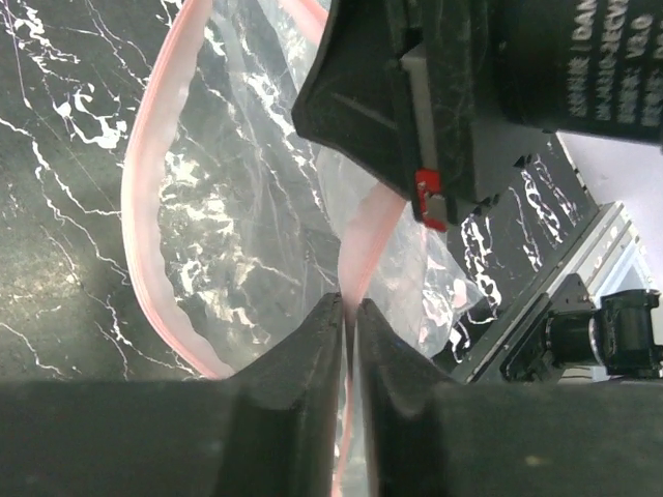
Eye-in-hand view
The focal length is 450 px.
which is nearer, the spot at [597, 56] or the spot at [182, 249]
the spot at [597, 56]

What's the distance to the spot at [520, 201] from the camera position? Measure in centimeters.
54 cm

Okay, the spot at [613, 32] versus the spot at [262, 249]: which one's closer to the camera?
the spot at [613, 32]

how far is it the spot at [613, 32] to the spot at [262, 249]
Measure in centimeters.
30 cm

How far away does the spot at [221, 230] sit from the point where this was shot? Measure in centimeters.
34 cm

